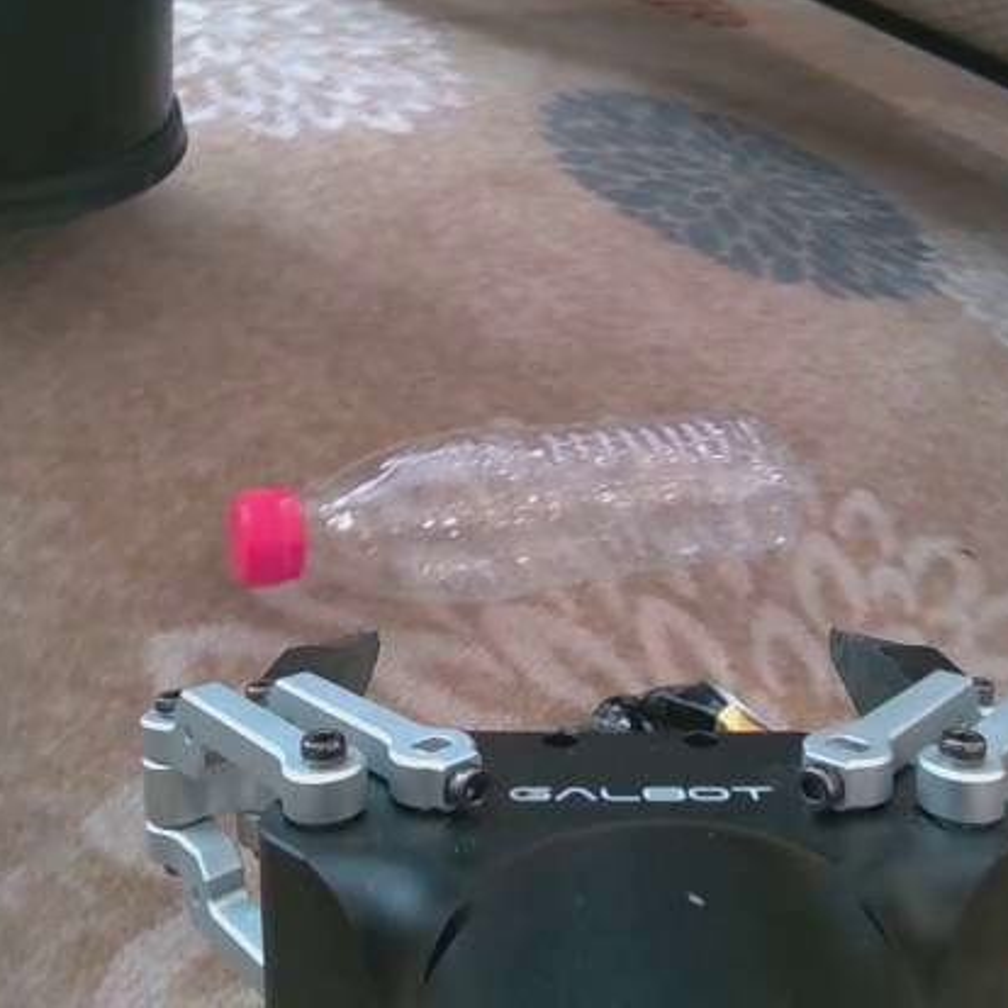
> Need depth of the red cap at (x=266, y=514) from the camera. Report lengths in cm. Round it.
31
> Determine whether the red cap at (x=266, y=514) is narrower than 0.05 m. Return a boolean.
true
